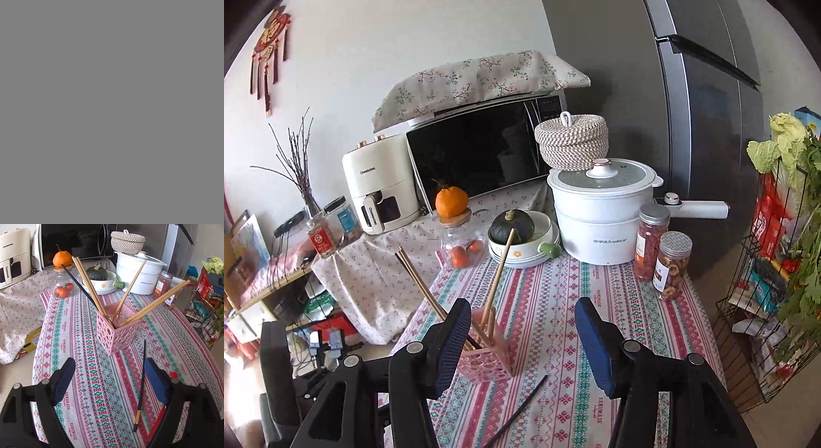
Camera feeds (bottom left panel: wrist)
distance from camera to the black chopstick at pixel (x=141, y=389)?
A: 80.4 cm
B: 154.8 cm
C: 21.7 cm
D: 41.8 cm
C
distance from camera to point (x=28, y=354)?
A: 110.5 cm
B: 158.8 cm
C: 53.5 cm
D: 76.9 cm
C
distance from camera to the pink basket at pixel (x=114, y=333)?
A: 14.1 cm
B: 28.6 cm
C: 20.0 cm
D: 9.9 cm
C
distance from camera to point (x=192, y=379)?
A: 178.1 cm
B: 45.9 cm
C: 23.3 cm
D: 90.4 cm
C
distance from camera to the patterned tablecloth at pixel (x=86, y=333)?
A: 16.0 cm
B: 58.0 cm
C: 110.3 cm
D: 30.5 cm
D
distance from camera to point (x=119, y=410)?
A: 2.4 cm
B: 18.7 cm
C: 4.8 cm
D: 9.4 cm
B
